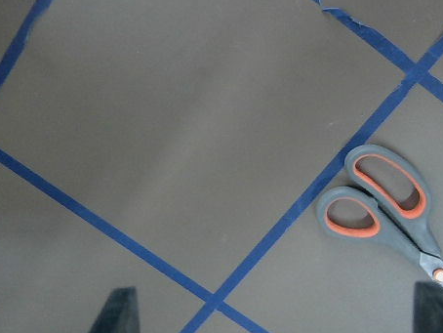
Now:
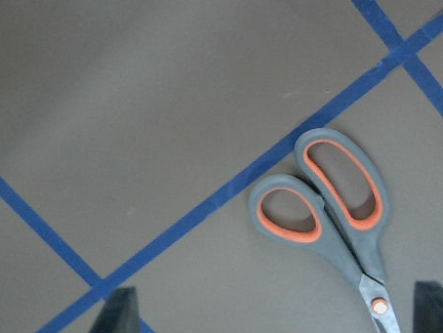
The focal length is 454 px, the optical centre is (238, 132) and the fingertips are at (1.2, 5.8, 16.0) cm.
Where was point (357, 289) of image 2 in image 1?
[418, 265]
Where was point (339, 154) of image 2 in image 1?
[381, 163]
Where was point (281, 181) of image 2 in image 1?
[339, 192]
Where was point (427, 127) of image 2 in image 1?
out of view
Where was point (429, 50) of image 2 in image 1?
[438, 66]
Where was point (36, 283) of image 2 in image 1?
[162, 307]
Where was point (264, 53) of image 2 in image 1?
[305, 96]
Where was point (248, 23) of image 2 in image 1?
[288, 77]
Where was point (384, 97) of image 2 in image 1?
[409, 110]
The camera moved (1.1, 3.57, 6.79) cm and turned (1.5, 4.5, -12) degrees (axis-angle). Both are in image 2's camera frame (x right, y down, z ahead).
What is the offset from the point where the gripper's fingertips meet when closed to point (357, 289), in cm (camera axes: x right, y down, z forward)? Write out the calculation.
Match in image 1: (418, 265)
Lens distortion: small
Corrected for the turn = (418, 265) rotated by (-1.5, -4.5, 12) degrees = (348, 305)
Parallax in y = 305 − 289 = 16 px
Pixels from centre = 305 − 132 = 173 px
Depth = (focal length × move down − pixels from centre × move ahead) ÷ parallax = (454 × 3.57 − 173 × 6.79) ÷ 16 = (1620.78 − 1174.67) ÷ 16 = 446.11 ÷ 16 = 27.9 cm
Right of the camera = (x − centre x) × depth ÷ focal length = (357 − 238) × 27.9 ÷ 454 = 7.3 cm
Down from the camera = (y − centre y) × depth ÷ focal length = (289 − 132) × 27.9 ÷ 454 = 9.6 cm
From the fingertips = (right, down, depth) − fingertips = (7.3, 9.6, 27.9) − (1.2, 5.8, 16.0) = (6.1, 3.8, 11.9) cm
Between the fingers? no
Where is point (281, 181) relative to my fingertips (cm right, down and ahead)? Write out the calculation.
Match in image 1: (339, 192)
Lens distortion: small
Corrected for the turn = (339, 192) rotated by (-1.5, -4.5, 12) degrees = (287, 219)
Parallax in y = 219 − 181 = 38 px
Pixels from centre = 219 − 132 = 87 px
Depth = (focal length × move down − pixels from centre × move ahead) ÷ parallax = (454 × 3.57 − 87 × 6.79) ÷ 38 = (1620.78 − 590.73) ÷ 38 = 1030.05 ÷ 38 = 27.1 cm
Right of the camera = (x − centre x) × depth ÷ focal length = (281 − 238) × 27.1 ÷ 454 = 2.6 cm
Down from the camera = (y − centre y) × depth ÷ focal length = (181 − 132) × 27.1 ÷ 454 = 2.9 cm
From the fingertips = (right, down, depth) − fingertips = (2.6, 2.9, 27.1) − (1.2, 5.8, 16.0) = (1.4, -2.9, 11.1) cm
Between the fingers? no
